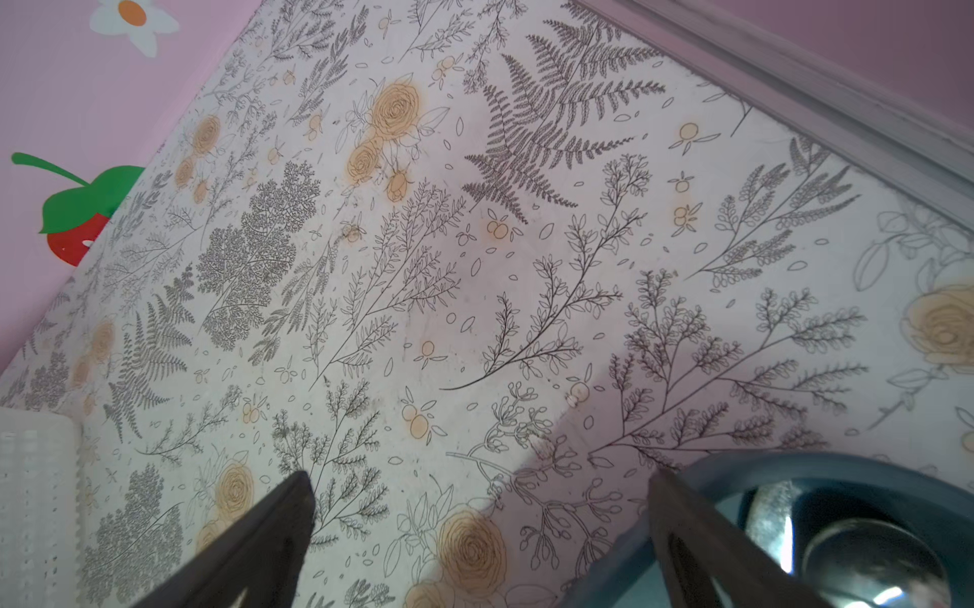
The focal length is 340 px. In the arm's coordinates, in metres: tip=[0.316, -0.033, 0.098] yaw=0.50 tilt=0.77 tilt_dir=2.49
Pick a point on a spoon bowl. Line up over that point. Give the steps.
Spoon bowl: at (873, 560)
Going straight down, the gripper lands at: (542, 440)
Offset right in the picture ≈ 0.113 m
Offset up in the picture ≈ -0.029 m
Picture right, in the arm's axes = (cos(yaw), sin(yaw)) = (cos(0.50), sin(0.50)) = (0.878, 0.479)
Picture up, in the arm's axes = (-sin(yaw), cos(yaw)) = (-0.479, 0.878)
Move = offset right · picture right + offset up · picture up = 0.113 · (0.878, 0.479) + (-0.029) · (-0.479, 0.878) = (0.113, 0.029) m
Target = tip + move = (0.316, -0.033) + (0.113, 0.029) = (0.429, -0.004) m
Distance to move = √(0.113² + 0.029²) = 0.117 m
Lined up before moving (within 0.02 m)? 0.117 ≥ 0.02, so no
